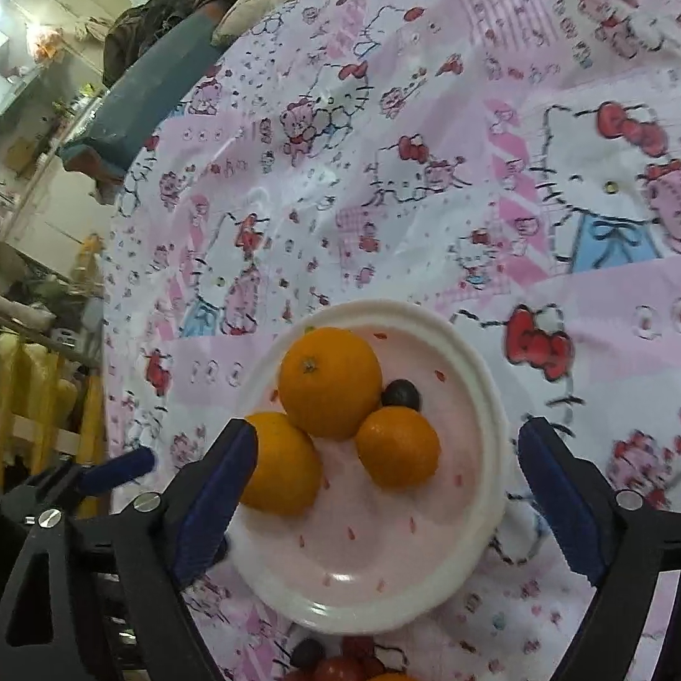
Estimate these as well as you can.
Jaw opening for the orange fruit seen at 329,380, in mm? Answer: 58 millimeters
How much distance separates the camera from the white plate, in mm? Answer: 188 millimeters
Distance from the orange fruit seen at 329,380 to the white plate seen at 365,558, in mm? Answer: 106 millimeters
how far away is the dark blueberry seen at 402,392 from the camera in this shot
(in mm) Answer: 212 millimeters
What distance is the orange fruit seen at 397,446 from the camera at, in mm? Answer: 175 millimeters
